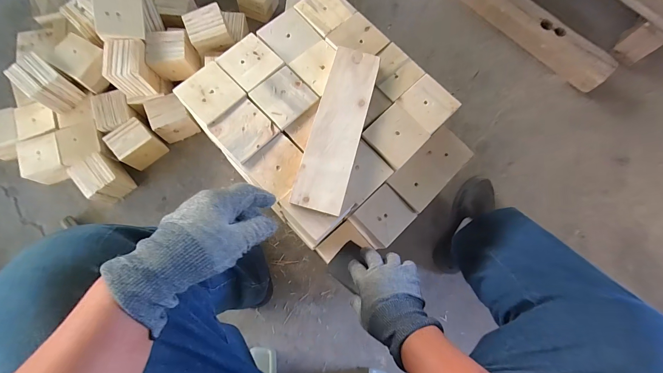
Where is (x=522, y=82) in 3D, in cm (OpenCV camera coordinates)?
(59.2, -32.2, 92.6)

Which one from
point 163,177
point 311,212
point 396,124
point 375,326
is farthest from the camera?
point 163,177

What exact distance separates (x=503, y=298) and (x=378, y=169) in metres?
0.29

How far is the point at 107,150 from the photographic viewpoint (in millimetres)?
725

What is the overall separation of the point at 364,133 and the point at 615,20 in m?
0.99

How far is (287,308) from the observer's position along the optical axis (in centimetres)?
72.7

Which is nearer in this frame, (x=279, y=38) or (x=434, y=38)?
(x=279, y=38)

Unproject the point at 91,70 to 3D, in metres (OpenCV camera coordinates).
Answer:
(-0.573, -0.278, 0.714)

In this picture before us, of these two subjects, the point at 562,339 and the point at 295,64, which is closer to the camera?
the point at 562,339

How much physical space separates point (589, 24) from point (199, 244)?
130.4 centimetres

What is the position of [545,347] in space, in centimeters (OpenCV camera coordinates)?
(25.2, 19.0, 35.2)

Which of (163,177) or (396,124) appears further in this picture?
(163,177)

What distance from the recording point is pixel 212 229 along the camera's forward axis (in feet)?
0.89

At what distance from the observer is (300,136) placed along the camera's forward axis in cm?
52.4

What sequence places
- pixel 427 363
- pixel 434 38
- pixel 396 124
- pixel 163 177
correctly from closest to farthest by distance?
pixel 427 363 → pixel 396 124 → pixel 163 177 → pixel 434 38

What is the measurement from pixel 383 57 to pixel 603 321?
19.81 inches

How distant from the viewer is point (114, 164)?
720 millimetres

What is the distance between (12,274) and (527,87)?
1.17 metres

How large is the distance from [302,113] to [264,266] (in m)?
0.34

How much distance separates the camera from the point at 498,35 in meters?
0.94

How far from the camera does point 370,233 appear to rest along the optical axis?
57.0 centimetres

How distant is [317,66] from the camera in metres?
0.56

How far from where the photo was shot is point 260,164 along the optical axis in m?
0.51
